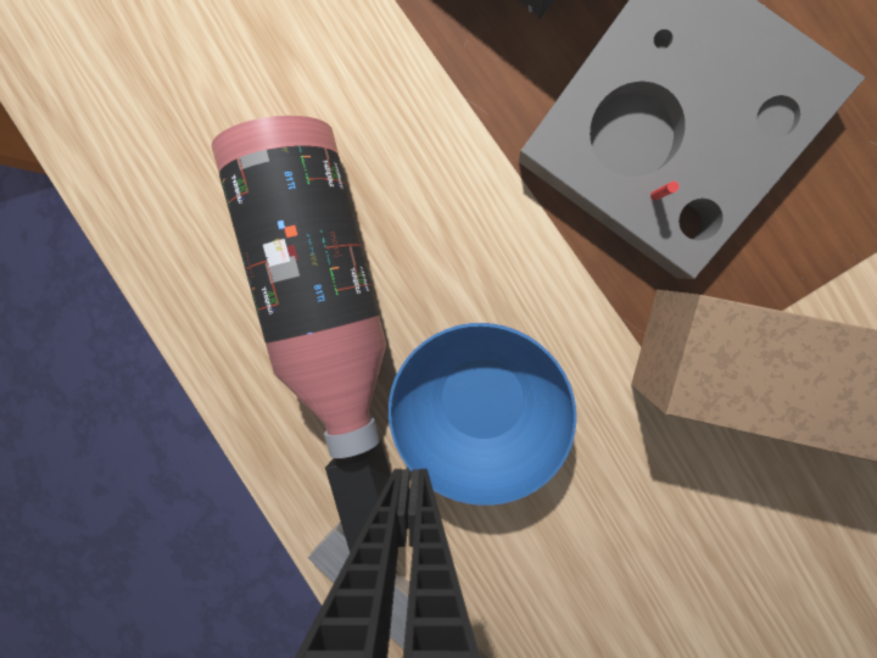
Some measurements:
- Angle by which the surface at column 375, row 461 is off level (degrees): 90 deg
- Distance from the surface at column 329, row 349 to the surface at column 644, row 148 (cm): 20.2 centimetres
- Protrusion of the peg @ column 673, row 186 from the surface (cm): 2.5 centimetres
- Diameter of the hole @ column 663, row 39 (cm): 0.9 centimetres
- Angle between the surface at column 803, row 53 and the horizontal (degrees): 0 deg
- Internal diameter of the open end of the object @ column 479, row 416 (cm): 10.0 centimetres
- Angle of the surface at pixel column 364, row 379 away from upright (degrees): 26 deg
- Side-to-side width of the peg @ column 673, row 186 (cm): 0.5 centimetres
